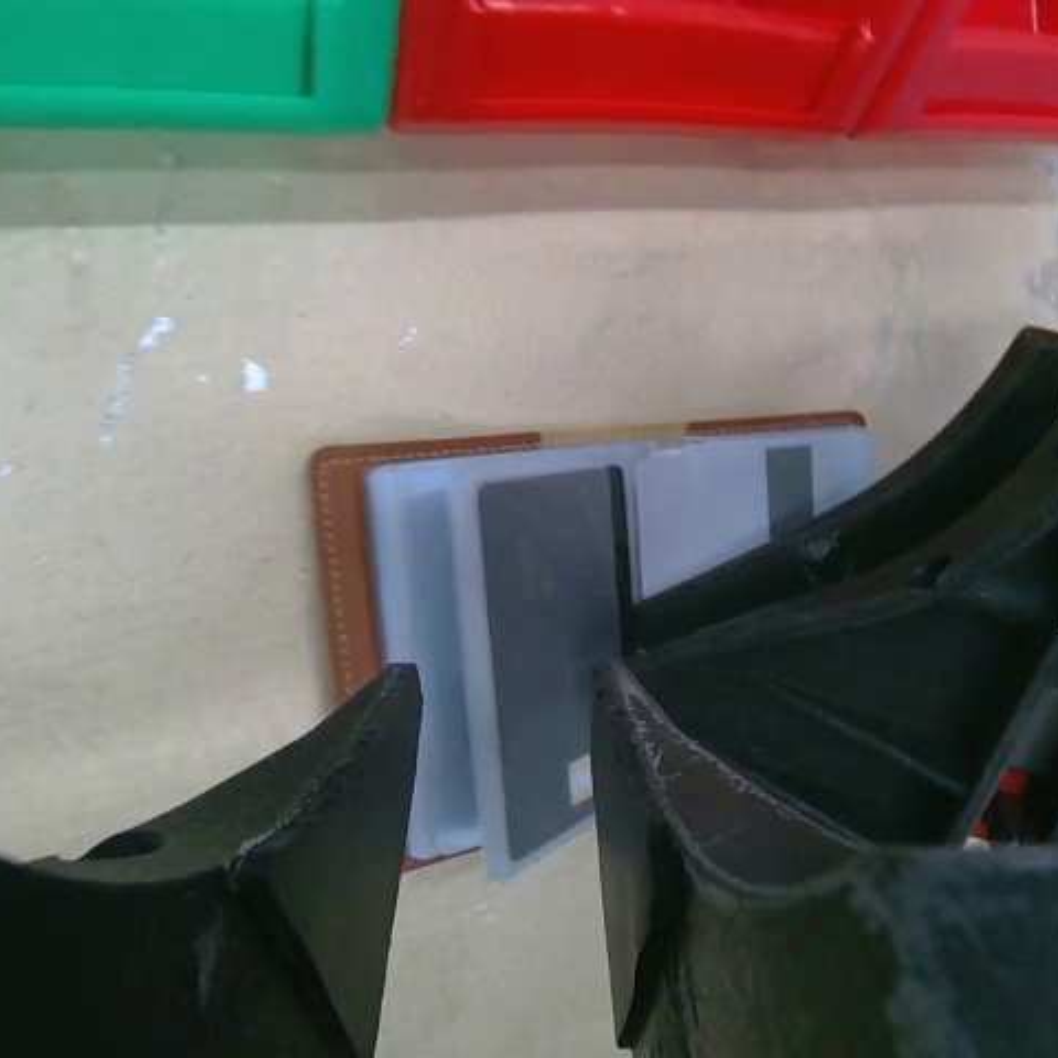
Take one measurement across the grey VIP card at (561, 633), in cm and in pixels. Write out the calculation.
Actual span ≈ 8.7 cm
Opposite edges: (548, 476), (577, 826)
Span in the image = √((577 − 548)² + (826 − 476)²) = 351 px
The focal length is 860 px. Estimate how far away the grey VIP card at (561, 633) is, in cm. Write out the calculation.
Depth = focal length × actual span ÷ span in the image = 860 × 8.7 ÷ 351 = 21.3 cm
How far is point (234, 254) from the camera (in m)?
0.19
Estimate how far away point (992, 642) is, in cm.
15.9
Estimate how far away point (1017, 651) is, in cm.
15.6
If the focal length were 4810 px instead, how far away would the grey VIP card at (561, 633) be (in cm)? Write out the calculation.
Depth = focal length × actual span ÷ span in the image = 4810 × 8.7 ÷ 351 = 119.2 cm
